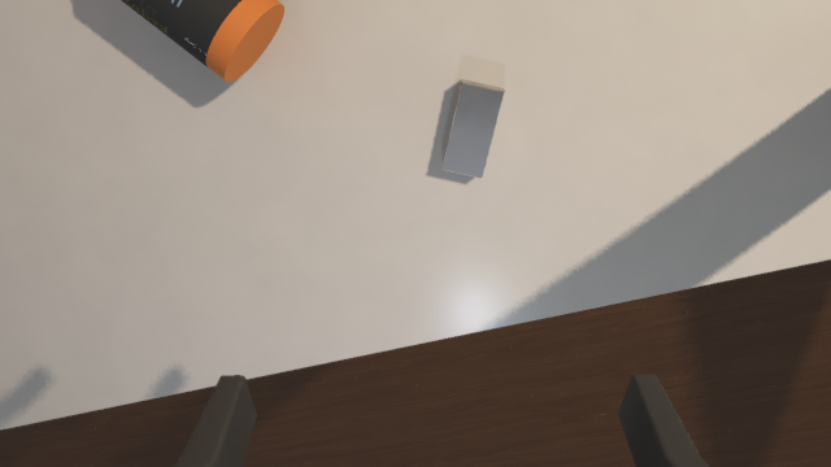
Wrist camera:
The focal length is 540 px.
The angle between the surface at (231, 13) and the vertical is 63 deg.
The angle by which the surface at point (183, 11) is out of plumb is 86 deg.
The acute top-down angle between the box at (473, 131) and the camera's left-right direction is 79 deg.
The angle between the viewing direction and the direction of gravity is 24 deg.
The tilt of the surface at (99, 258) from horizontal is 0 deg.
